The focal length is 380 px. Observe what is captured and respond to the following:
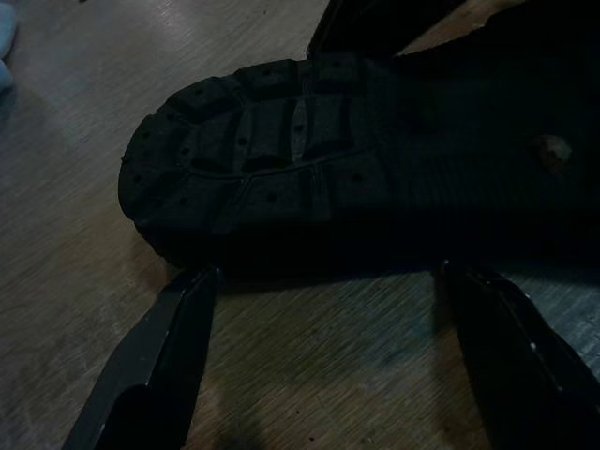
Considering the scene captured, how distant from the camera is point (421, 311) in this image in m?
0.109

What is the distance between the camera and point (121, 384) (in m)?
0.064

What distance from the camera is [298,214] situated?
9.6 cm

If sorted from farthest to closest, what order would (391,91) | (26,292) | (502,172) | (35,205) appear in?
(35,205), (26,292), (391,91), (502,172)

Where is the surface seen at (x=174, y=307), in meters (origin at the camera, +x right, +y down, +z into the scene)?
(-0.028, 0.018, 0.082)

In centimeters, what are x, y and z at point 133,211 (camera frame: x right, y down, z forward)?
(-4.9, -0.3, 11.0)

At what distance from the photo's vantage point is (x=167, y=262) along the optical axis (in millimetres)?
140

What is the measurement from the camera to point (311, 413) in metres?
0.103

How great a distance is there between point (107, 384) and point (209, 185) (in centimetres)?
5.8

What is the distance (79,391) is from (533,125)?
0.161 m

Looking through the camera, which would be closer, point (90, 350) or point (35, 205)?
point (90, 350)

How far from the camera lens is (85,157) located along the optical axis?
0.188m

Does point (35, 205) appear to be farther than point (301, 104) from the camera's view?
Yes

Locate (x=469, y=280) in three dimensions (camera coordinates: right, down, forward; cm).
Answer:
(4.0, 1.4, 9.2)

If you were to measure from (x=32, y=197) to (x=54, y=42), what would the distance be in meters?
0.145

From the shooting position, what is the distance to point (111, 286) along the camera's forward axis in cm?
14.3

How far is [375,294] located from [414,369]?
0.023 meters

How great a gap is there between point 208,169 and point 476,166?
0.074 meters

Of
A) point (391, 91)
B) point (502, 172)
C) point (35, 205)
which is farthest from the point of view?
point (35, 205)

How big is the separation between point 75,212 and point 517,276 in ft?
0.570

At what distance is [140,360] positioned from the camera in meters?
0.068

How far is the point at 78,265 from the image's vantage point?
0.503ft
